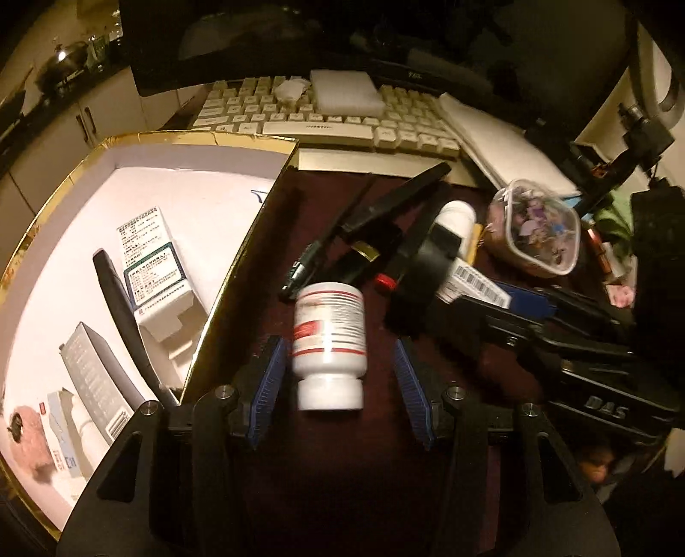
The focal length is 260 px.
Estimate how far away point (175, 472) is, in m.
0.053
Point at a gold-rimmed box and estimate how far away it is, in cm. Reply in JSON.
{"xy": [141, 142], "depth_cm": 17.4}
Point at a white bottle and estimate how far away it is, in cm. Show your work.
Pixel: (328, 338)
Endpoints: (292, 346), (366, 346)
Apparent size = 366 - 292 = 74 px
Physical size ~ 3.5 cm
Depth = focal length * physical size / apparent size = 260 * 3.5 / 74 = 12.3 cm
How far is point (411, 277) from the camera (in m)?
0.126
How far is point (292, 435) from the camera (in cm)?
11.7
